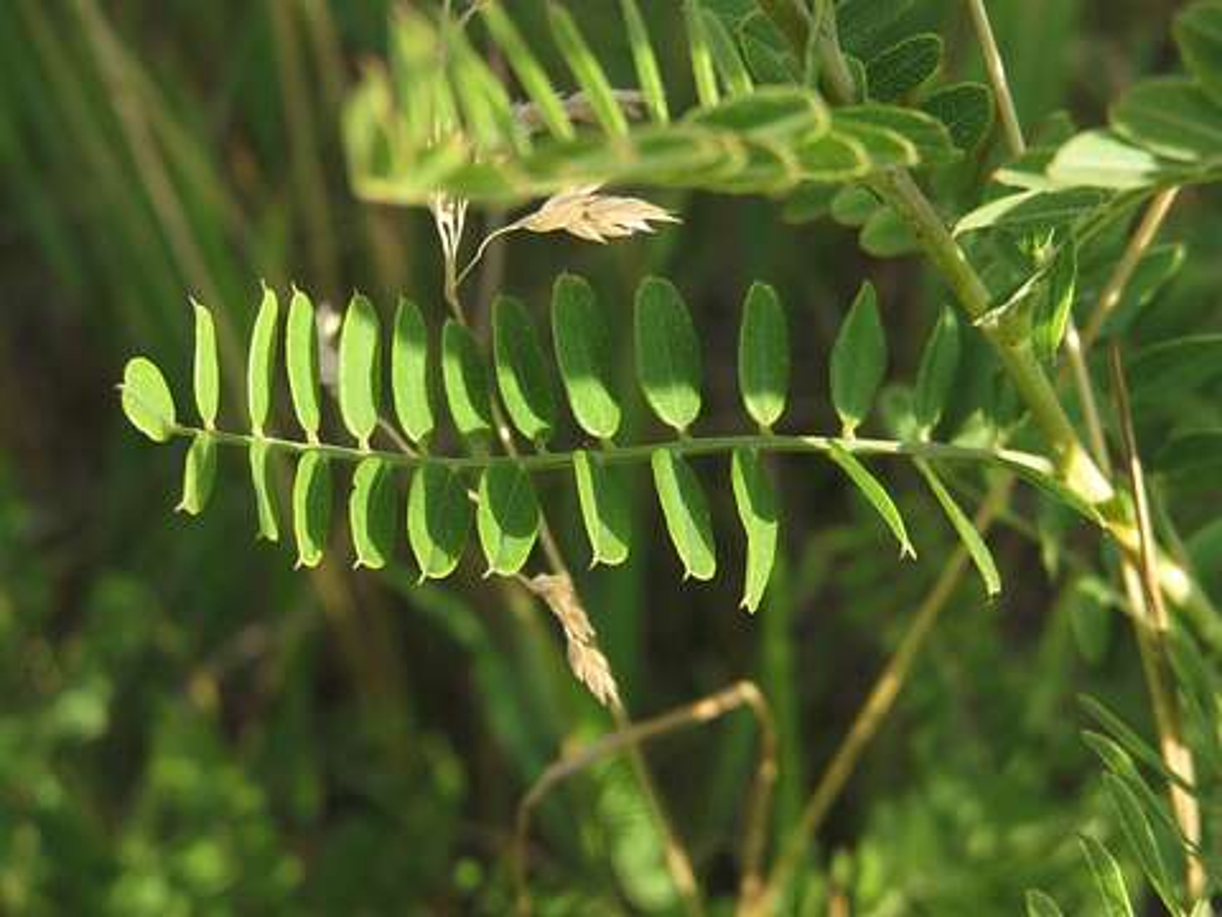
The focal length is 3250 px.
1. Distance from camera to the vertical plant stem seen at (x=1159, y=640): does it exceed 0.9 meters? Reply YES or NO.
NO.
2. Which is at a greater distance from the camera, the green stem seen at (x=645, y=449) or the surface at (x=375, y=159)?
green stem seen at (x=645, y=449)
